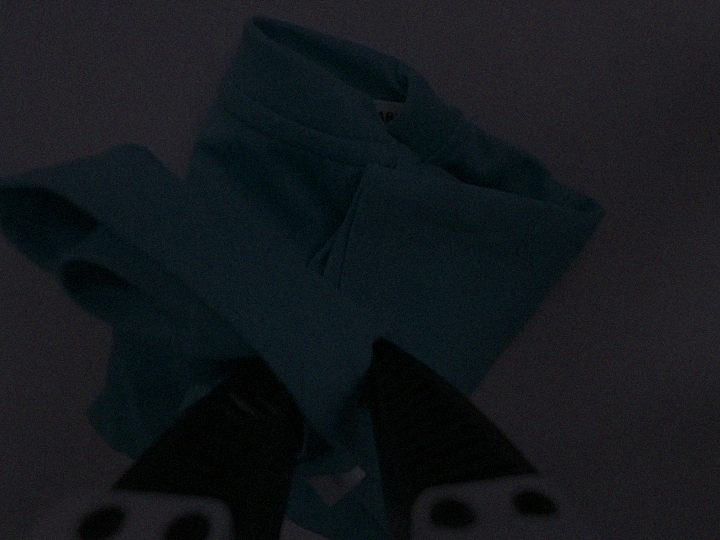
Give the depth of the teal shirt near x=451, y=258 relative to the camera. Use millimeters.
About 175 mm from the camera.
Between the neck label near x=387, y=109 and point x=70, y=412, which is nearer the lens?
It's the neck label near x=387, y=109.
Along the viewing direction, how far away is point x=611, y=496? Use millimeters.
Approximately 218 mm.
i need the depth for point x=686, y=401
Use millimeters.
205 mm, roughly.
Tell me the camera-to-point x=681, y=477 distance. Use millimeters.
Maybe 213 mm.
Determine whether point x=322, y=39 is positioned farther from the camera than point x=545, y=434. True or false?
false
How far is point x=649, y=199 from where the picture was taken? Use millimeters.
Somewhere near 187 mm.
